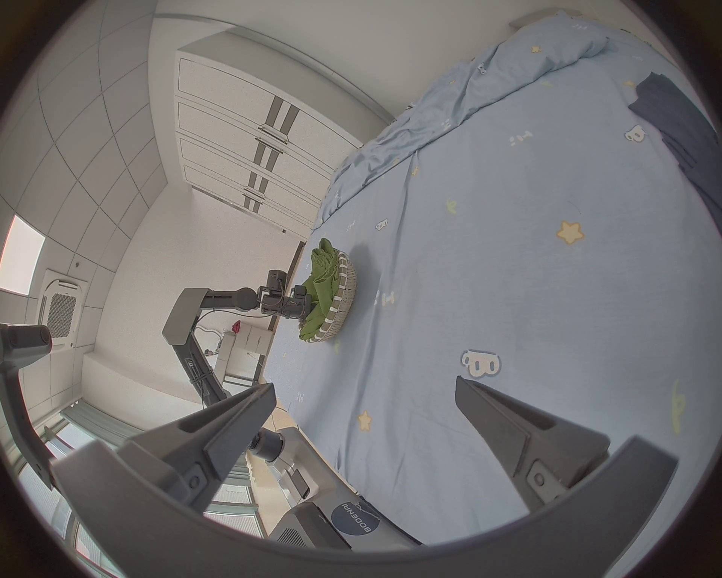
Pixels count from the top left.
Relative to the camera, the spot at pixel column 291, row 181 sits at a depth of 154.1 centimetres.
Between the spot at pixel column 393, row 351 and the spot at pixel column 262, row 437, the lens is nearest to the spot at pixel column 393, row 351.
Behind the spot at pixel column 409, row 392, at a greater camera distance, sits the spot at pixel column 264, row 235, by 269.1 centimetres.
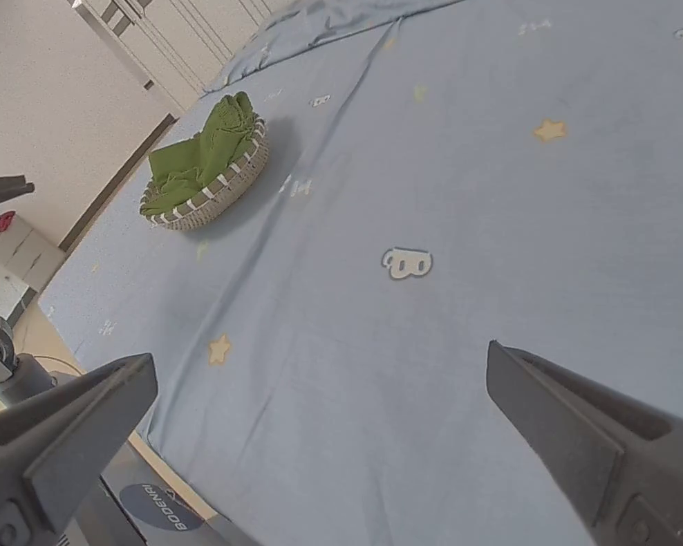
Relative to the camera, the spot at pixel column 57, row 301 sits at a depth of 79.9 centimetres.
Between the spot at pixel column 18, row 14 and the spot at pixel column 171, row 274, the lens is nearest to the spot at pixel column 171, row 274.
Behind the spot at pixel column 460, row 392, at a greater camera distance, sits the spot at pixel column 113, row 135, by 251.2 centimetres.
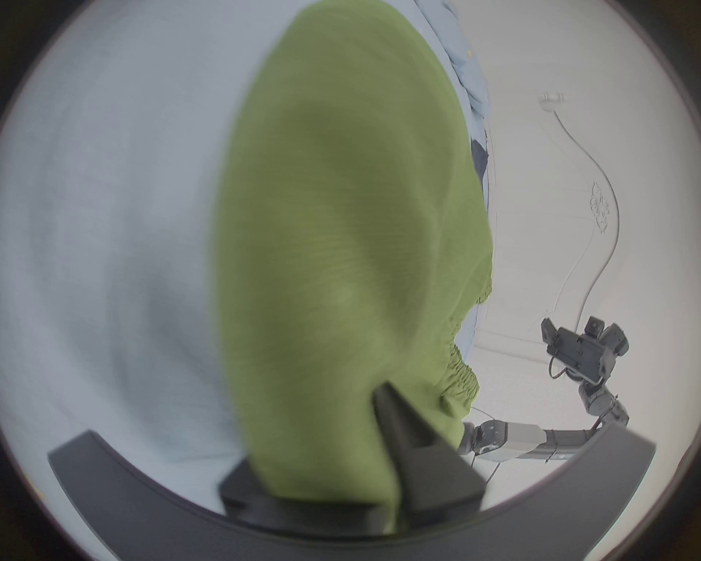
Relative to the camera, the spot at pixel column 500, row 208 sits at a depth of 68.9 centimetres.
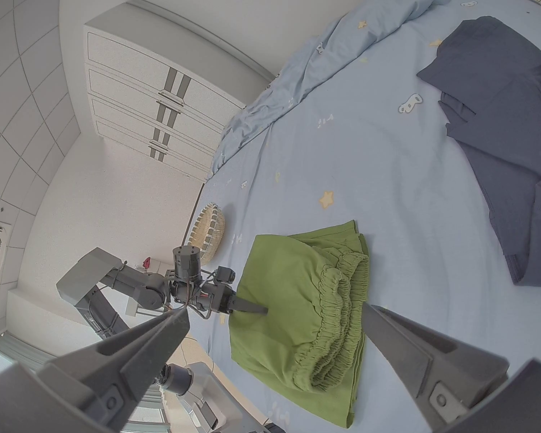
Relative to the camera, the spot at pixel column 193, row 193 sits at a depth of 331.2 centimetres.
